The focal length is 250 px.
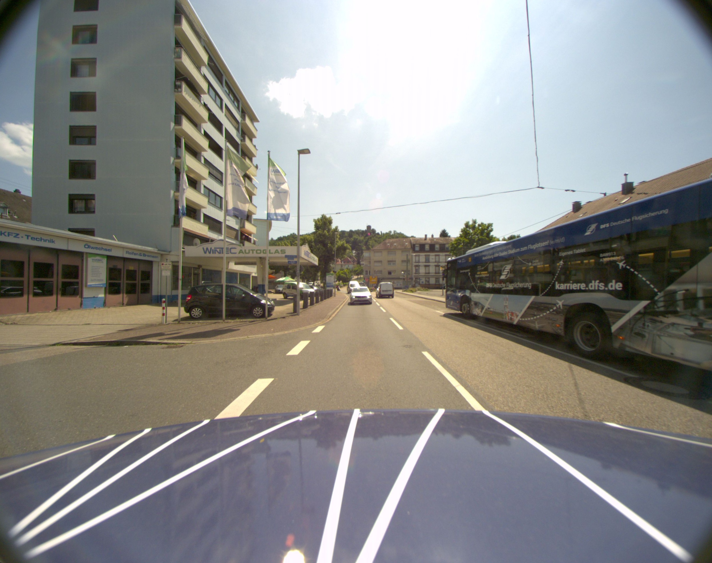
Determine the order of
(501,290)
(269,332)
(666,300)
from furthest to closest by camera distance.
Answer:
(269,332)
(501,290)
(666,300)

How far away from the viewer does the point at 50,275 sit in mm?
14469

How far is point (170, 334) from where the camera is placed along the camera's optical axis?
862 cm

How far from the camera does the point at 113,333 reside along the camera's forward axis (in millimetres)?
8919

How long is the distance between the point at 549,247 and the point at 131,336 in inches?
498

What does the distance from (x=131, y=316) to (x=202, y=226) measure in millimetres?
11543

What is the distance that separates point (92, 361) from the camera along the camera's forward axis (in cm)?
584

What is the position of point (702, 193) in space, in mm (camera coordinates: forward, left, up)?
(3314, -4578, 1203)

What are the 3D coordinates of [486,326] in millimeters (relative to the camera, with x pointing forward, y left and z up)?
(9770, -5031, -1627)

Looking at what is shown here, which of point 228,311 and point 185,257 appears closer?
point 228,311

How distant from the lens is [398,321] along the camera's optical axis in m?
11.1

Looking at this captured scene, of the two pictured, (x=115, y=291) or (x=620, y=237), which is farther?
(x=115, y=291)

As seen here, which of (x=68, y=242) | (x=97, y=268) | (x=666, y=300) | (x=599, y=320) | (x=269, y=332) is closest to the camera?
(x=666, y=300)

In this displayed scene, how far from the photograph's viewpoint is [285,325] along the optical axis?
1064cm

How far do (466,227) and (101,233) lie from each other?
4521cm

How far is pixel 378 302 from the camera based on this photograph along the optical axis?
73.0ft

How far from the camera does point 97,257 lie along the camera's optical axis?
14481 mm

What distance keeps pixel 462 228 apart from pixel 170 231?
40213 millimetres

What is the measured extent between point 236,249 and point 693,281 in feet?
69.0

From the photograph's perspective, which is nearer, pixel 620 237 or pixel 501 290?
pixel 620 237

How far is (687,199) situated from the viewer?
11.5 feet

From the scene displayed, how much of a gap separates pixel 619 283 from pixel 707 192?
208cm

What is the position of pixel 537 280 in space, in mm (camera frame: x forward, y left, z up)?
(9927, -7143, 135)
